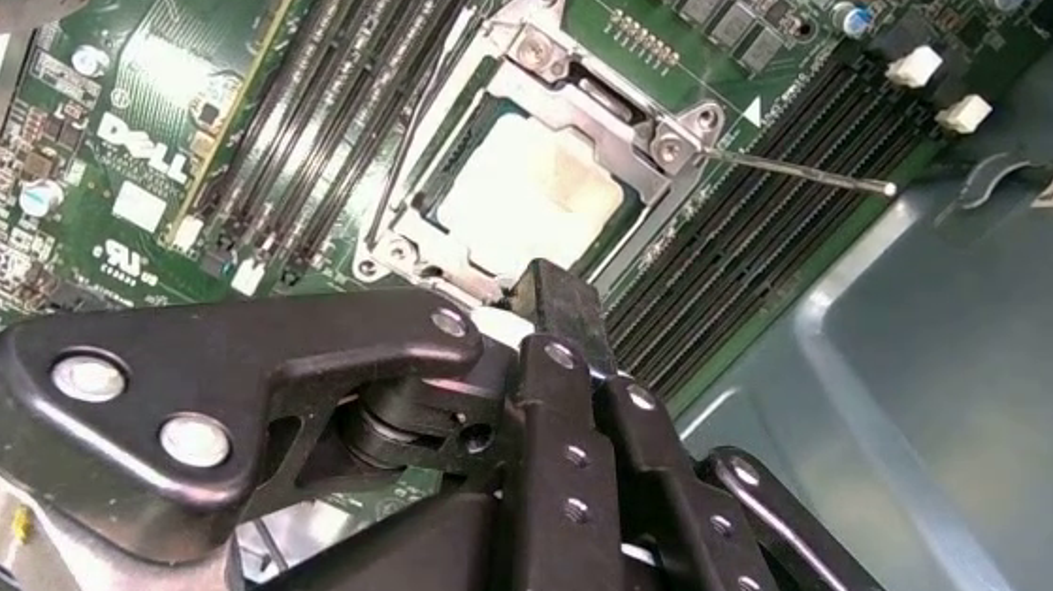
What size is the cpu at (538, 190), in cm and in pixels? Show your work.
Physical span ~ 4.5 cm
Endpoints: (480, 265), (576, 142)
Span in the image = sqrt((576 - 480)**2 + (265 - 142)**2) = 156 px
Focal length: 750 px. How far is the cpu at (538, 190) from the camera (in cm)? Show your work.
Depth = focal length * physical span / span in the image = 750 * 4.5 / 156 = 21.6 cm
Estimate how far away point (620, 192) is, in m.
0.212
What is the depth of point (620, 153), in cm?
20.7
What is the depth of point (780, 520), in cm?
11.0
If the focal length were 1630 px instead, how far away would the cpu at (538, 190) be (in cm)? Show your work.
Depth = focal length * physical span / span in the image = 1630 * 4.5 / 156 = 47.0 cm
